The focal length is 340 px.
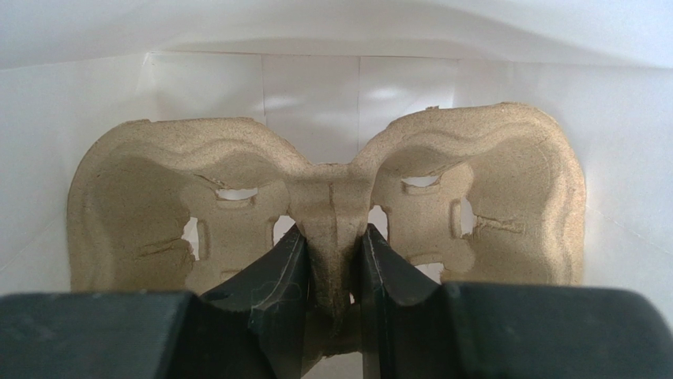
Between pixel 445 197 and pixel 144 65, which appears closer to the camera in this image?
pixel 445 197

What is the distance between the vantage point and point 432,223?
0.551ft

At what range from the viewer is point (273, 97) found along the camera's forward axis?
0.24 metres

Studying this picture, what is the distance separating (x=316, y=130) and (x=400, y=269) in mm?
177

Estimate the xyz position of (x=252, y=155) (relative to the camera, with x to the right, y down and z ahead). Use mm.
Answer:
(-29, -11, 122)

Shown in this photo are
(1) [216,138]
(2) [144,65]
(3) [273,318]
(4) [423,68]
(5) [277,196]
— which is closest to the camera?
(3) [273,318]

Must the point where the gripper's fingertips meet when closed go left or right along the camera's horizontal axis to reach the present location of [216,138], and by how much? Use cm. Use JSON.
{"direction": "left", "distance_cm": 4.0}

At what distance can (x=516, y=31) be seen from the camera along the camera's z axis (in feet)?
0.80

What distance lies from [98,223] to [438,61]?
0.23m

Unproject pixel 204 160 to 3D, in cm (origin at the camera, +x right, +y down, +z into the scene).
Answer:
(-4.6, -1.0, 12.2)

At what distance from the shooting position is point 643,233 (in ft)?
0.91

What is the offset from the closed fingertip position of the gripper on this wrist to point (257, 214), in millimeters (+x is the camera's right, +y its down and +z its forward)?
(-33, -5, 5)

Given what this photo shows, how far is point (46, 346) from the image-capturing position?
3.0 cm

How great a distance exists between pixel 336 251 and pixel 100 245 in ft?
0.30

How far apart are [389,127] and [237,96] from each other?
151 mm

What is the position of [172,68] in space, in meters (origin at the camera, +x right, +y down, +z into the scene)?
(-0.107, -0.080, 0.227)

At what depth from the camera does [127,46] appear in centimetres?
21.6

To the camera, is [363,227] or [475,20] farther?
[475,20]

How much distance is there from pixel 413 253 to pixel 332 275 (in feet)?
0.22

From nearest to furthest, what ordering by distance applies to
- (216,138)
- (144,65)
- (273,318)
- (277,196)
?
1. (273,318)
2. (216,138)
3. (277,196)
4. (144,65)

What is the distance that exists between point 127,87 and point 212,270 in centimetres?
14.6

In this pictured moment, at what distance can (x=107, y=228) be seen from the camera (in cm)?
13.1

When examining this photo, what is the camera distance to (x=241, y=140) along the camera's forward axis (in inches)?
4.64

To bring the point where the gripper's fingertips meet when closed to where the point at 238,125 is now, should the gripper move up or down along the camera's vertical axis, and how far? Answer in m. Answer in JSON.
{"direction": "up", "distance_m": 0.039}

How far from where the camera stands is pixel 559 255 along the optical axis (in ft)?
0.46

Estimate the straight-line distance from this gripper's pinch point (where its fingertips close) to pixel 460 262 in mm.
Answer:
72

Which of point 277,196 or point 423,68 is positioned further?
point 423,68
